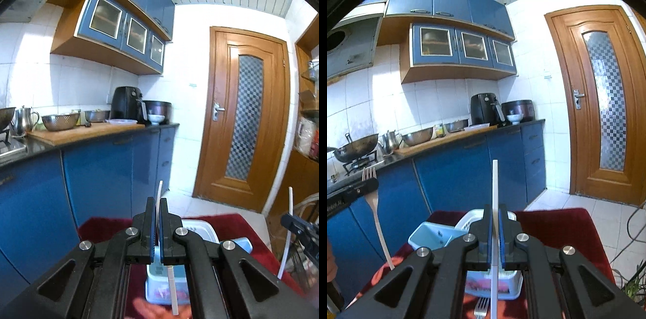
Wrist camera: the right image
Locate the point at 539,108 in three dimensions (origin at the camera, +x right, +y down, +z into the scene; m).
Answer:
(0.531, -0.527, 1.420)

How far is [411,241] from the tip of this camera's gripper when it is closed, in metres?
0.20

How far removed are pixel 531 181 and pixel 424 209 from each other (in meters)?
1.01

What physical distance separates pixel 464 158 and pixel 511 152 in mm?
426

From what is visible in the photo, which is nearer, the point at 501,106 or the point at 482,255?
the point at 482,255

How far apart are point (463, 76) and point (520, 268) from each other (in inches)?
59.59

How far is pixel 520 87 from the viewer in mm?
1488

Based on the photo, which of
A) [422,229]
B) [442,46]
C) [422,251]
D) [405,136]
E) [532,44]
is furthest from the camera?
[532,44]

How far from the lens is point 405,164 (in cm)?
62.3

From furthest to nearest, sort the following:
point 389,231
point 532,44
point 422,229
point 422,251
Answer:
point 532,44 > point 389,231 > point 422,229 > point 422,251

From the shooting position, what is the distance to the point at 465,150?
2.767ft

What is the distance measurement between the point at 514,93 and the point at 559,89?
52.6 centimetres

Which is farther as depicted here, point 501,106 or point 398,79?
point 501,106

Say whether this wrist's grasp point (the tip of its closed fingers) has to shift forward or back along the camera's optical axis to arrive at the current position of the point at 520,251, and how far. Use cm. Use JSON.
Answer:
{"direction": "back", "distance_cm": 5.8}

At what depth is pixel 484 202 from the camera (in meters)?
0.98

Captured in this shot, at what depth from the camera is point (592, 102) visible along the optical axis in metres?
1.01

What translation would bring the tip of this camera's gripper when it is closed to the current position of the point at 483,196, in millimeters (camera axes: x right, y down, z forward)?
(-27, 199, 844)

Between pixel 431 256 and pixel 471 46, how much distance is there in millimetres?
1393

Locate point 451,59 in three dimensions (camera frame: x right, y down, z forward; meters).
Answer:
(-0.260, -0.739, 0.914)

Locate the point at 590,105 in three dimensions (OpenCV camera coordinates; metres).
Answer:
(0.894, -0.491, 1.025)

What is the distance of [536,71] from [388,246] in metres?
1.82

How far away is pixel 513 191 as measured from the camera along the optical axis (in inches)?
47.20

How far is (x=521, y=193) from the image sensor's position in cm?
127.1

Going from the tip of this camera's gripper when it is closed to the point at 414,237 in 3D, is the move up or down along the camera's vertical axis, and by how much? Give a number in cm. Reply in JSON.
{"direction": "down", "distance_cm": 9.9}

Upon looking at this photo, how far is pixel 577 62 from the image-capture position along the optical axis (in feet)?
3.14

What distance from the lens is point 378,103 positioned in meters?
0.87

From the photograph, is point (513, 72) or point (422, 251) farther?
point (513, 72)
